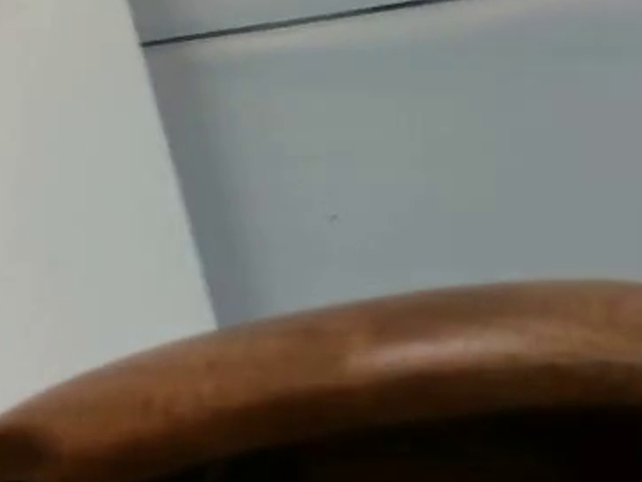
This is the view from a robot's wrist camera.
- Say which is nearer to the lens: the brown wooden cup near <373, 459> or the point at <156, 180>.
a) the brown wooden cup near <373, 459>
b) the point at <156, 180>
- a
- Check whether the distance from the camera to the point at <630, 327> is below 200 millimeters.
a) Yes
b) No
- a
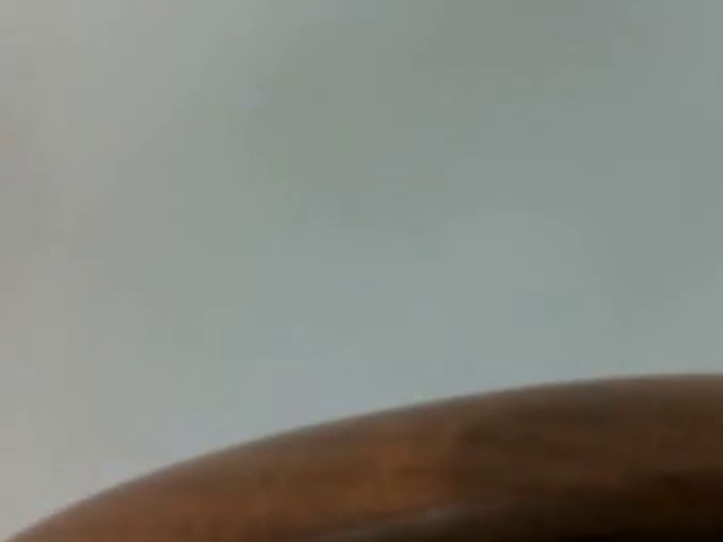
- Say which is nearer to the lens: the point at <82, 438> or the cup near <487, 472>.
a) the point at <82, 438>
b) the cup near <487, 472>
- b
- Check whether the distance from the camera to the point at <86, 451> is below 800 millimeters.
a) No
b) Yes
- b
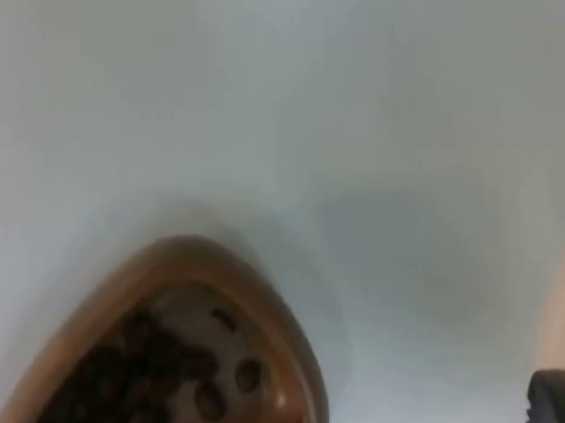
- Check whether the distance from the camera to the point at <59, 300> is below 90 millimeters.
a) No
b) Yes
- a
